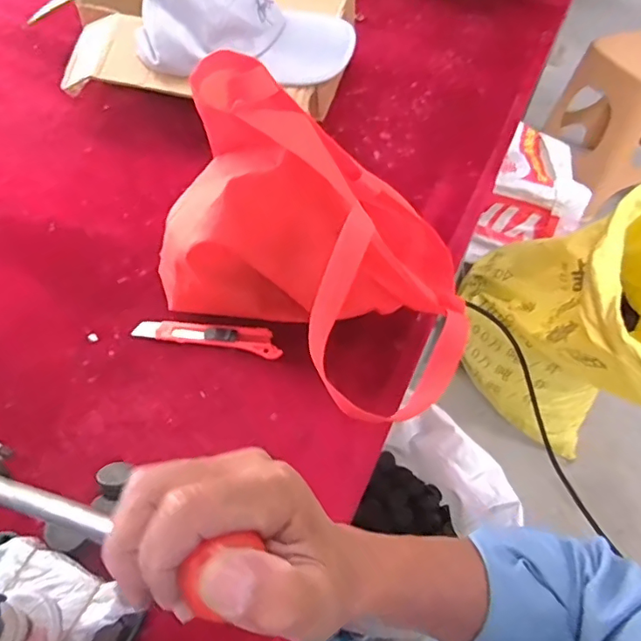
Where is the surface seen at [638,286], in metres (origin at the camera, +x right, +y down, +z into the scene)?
(0.639, -0.069, 1.075)

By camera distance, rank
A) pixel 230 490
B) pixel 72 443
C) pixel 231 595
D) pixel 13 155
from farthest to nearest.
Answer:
1. pixel 13 155
2. pixel 72 443
3. pixel 230 490
4. pixel 231 595

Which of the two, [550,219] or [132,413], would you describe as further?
[550,219]

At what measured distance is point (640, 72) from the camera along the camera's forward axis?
154.0 centimetres

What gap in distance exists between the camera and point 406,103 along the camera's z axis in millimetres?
869

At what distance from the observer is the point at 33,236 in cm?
66.1

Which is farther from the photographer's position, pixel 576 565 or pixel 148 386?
pixel 148 386

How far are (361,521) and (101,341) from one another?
51.7 cm

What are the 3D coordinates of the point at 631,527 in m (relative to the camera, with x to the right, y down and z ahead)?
(0.712, 0.473, 1.224)

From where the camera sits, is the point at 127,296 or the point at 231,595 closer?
the point at 231,595

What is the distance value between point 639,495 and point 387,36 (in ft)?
3.79

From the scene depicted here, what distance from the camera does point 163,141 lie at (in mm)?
777

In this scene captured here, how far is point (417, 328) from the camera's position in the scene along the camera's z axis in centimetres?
59.5

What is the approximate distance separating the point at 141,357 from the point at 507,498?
0.48 m

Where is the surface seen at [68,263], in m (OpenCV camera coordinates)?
(-0.301, -0.068, 0.639)

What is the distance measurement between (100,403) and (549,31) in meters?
1.11

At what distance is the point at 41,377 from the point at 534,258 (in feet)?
2.95

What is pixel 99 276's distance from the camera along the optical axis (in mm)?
628

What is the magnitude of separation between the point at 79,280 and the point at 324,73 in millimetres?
421

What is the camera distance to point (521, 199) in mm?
1331

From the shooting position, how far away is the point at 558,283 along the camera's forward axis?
3.373 feet

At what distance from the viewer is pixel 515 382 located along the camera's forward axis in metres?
1.15

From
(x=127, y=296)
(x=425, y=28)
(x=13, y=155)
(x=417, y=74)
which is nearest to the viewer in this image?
(x=127, y=296)
